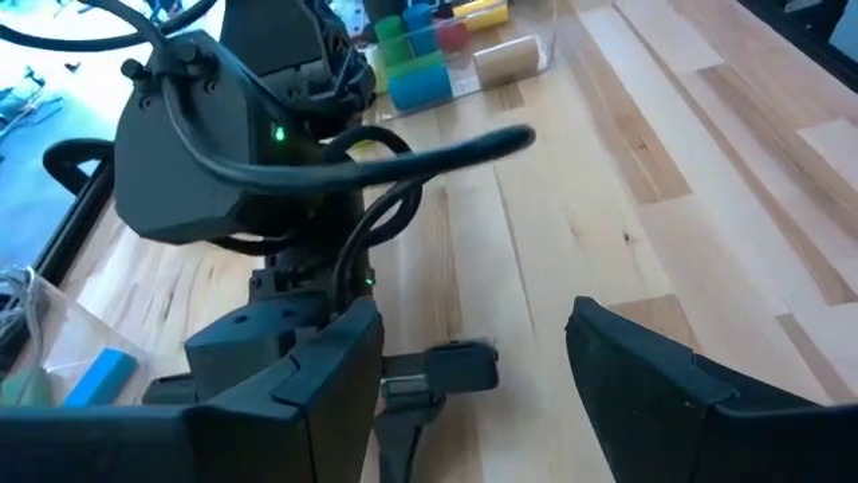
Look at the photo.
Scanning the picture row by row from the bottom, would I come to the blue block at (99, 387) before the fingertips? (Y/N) Y
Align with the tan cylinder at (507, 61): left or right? right
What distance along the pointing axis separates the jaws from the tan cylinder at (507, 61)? 37.2 cm
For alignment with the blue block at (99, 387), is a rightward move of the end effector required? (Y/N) N
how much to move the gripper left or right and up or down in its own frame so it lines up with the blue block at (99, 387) 26.0 cm left, 15.3 cm down
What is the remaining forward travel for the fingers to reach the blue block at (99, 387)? 16.8 cm
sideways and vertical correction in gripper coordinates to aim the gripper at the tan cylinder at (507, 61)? 6.2 cm right, 8.1 cm up
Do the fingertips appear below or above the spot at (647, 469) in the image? above
